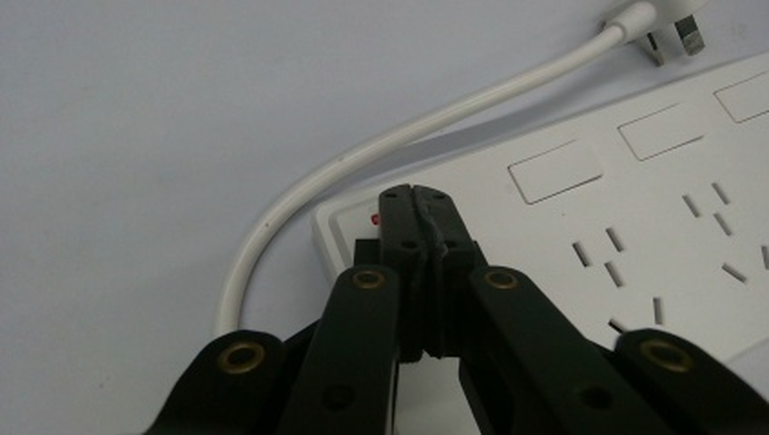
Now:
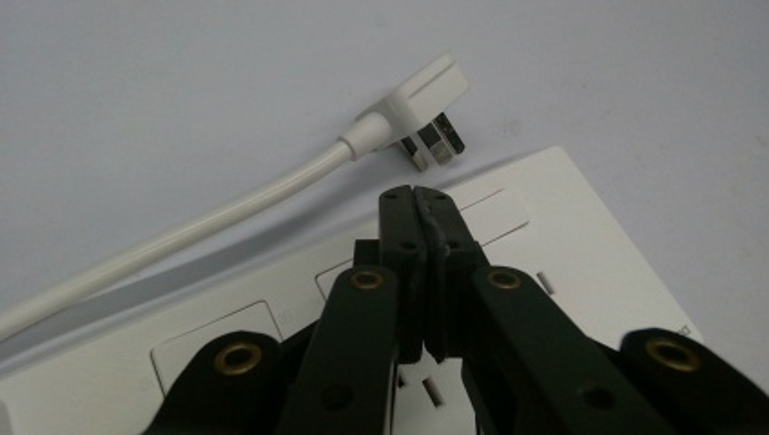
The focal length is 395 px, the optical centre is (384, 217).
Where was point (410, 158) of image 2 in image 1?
[651, 53]
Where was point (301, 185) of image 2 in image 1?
[584, 61]
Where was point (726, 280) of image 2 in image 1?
out of view
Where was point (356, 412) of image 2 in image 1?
on the gripper
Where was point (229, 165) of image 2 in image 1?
[497, 51]
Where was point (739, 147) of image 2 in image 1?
out of view
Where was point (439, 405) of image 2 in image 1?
[729, 230]
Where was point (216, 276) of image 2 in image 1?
[501, 136]
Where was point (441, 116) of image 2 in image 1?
[688, 12]
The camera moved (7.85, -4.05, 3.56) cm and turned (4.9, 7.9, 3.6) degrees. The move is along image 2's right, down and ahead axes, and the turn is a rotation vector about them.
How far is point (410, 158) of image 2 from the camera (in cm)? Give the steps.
Match in image 1: (651, 53)
Lens distortion: small
Without the rotation = (651, 53) rotated by (-4.9, -7.9, -3.6) degrees = (563, 89)
Disparity in x = 563 − 410 = 153 px
Pixels from centre = 563 − 384 = 179 px
Depth = (focal length × move right − pixels from centre × move ahead) / disparity = (395 × 7.85 − 179 × 3.56) / 153 = (3100.75 − 637.24) / 153 = 2463.51 / 153 = 16.1 cm
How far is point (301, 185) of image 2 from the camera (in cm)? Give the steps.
Match in image 1: (584, 61)
Lens distortion: small
Without the rotation = (584, 61) rotated by (-4.9, -7.9, -3.6) degrees = (507, 97)
Disparity in x = 507 − 301 = 206 px
Pixels from centre = 507 − 384 = 123 px
Depth = (focal length × move right − pixels from centre × move ahead) / disparity = (395 × 7.85 − 123 × 3.56) / 206 = (3100.75 − 437.88) / 206 = 2662.87 / 206 = 12.9 cm
